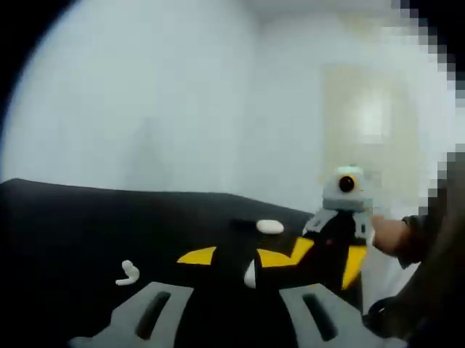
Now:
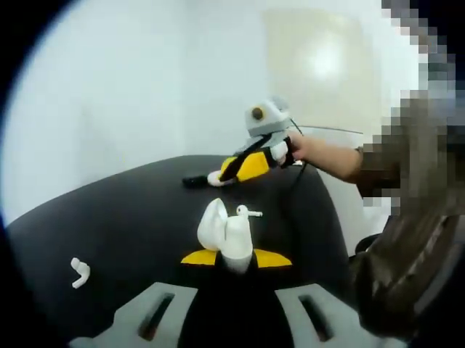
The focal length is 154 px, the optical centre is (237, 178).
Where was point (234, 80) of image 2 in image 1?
[283, 131]
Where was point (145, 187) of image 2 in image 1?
[184, 213]
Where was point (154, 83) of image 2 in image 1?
[210, 121]
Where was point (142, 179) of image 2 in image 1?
[183, 205]
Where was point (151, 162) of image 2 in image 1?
[194, 191]
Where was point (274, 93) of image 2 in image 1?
[318, 149]
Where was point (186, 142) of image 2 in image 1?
[230, 182]
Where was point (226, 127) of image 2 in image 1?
[270, 176]
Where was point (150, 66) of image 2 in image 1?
[209, 103]
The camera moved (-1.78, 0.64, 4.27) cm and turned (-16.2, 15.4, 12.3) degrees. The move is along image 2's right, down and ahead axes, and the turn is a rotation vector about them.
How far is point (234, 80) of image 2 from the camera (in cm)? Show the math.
In image 1: (283, 131)
Lens distortion: too large to triangulate
Depth ~ 68.4 cm
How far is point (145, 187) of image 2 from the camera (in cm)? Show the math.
In image 1: (184, 213)
Lens distortion: too large to triangulate
Depth ~ 30.3 cm
